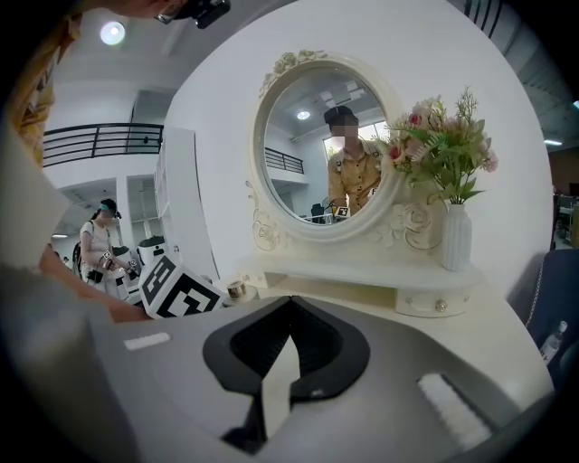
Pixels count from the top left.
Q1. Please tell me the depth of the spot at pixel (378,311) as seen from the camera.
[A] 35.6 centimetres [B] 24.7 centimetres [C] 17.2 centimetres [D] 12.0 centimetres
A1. B

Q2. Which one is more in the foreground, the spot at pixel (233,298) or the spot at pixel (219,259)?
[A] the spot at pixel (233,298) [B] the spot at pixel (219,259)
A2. A

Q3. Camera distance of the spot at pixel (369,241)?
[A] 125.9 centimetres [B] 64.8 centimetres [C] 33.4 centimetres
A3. C

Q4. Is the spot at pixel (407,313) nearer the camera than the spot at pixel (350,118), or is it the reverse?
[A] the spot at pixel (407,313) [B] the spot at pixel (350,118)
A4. A

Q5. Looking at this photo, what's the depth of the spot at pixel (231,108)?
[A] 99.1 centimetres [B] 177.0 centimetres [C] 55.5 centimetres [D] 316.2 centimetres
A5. C

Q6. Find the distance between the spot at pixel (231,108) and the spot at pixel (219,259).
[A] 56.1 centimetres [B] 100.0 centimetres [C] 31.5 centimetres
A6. B

